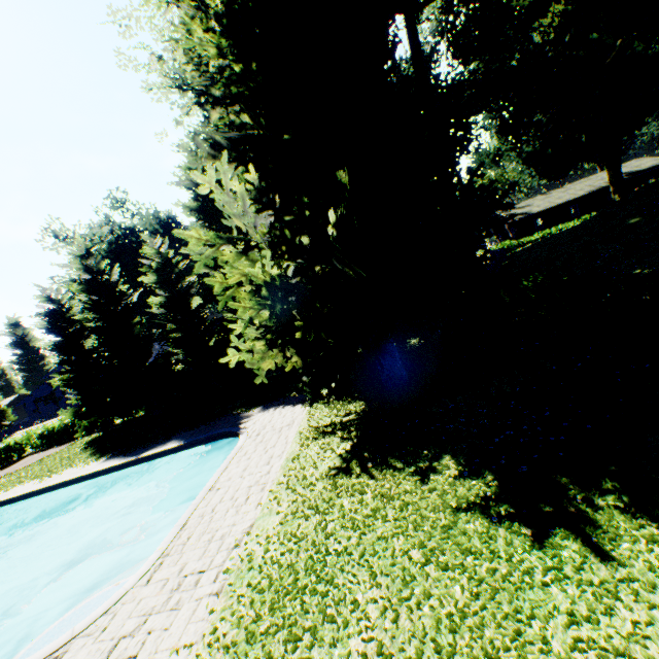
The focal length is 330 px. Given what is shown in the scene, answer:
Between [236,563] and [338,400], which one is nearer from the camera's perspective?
[236,563]

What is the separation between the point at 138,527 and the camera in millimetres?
14305

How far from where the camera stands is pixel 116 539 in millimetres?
14133

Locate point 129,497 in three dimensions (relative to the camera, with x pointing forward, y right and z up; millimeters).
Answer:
(16844, -10238, -8606)

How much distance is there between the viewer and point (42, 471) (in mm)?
20672

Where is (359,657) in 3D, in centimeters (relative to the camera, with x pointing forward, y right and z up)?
(423, 39, -421)

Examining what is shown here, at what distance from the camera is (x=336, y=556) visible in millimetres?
5945

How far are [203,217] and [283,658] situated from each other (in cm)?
2228

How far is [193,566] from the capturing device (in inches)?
278

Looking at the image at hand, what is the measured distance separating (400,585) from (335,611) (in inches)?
41.2

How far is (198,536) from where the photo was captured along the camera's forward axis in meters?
8.05

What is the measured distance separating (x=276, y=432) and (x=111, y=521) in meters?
10.7

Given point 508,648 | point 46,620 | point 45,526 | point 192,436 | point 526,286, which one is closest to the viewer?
point 508,648

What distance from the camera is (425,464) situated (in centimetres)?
758

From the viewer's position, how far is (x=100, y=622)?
646 cm

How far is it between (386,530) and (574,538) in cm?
288

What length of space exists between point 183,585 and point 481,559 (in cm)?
573

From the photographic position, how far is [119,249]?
130 ft

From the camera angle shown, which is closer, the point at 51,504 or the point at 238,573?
the point at 238,573

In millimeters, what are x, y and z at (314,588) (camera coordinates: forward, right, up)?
(5426, -246, -4264)

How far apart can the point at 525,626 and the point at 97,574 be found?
1462 centimetres

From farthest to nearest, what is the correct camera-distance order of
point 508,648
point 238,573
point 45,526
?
point 45,526 > point 238,573 > point 508,648

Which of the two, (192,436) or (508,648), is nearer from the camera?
(508,648)
